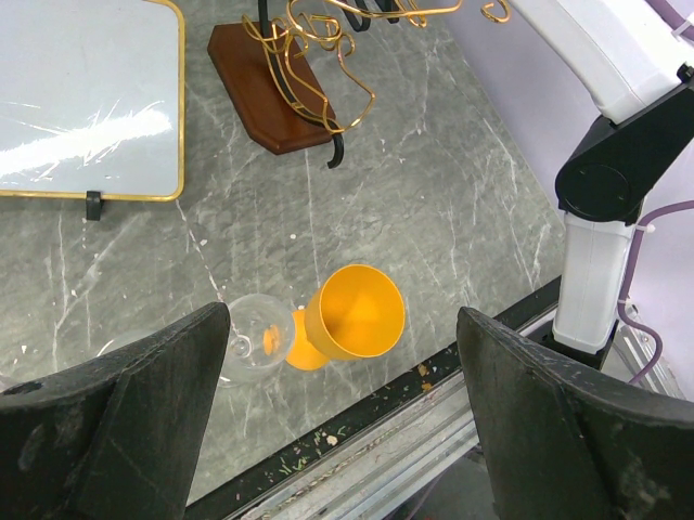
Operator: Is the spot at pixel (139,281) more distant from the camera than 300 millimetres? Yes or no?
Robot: Yes
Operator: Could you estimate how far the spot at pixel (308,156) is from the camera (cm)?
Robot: 60.2 centimetres
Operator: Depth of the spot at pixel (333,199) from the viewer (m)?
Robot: 0.595 metres
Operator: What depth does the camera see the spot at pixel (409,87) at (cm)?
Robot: 72.4 centimetres
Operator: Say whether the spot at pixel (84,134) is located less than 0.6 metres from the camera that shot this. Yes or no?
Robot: Yes
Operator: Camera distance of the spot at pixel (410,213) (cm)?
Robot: 63.7 centimetres
